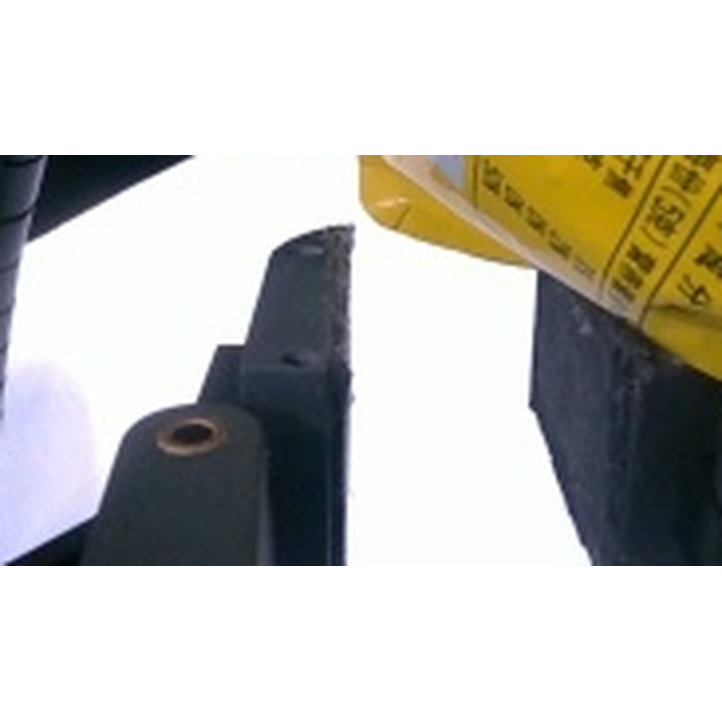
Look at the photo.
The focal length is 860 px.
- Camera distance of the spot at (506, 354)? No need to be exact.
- Roughly 271 mm
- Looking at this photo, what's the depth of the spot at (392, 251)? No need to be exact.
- Roughly 317 mm
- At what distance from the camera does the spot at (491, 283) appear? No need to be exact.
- Roughly 293 mm
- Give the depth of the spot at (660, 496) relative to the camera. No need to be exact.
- Roughly 85 mm
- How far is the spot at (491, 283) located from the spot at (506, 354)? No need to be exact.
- Roughly 33 mm
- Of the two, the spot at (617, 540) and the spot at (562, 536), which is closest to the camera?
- The spot at (617, 540)
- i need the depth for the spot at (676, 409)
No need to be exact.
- Roughly 80 mm
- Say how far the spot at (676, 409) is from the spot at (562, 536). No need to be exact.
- Roughly 155 mm
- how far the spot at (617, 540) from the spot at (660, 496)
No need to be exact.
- Roughly 7 mm
